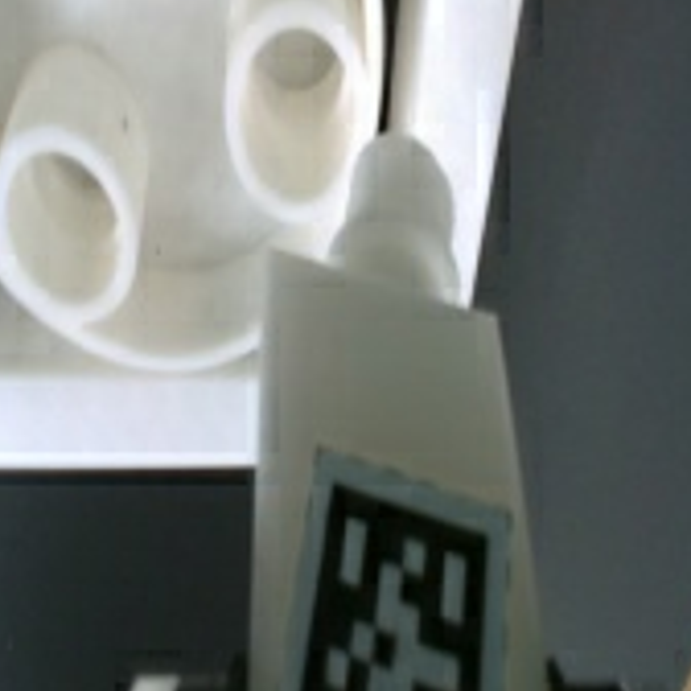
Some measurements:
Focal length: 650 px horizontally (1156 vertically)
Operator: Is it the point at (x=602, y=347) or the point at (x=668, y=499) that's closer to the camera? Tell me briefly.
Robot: Closer: the point at (x=602, y=347)
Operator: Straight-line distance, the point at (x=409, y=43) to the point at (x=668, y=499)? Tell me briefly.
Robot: About 17.7 cm.
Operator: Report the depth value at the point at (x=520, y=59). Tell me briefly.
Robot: It's roughly 17.9 cm from the lens.
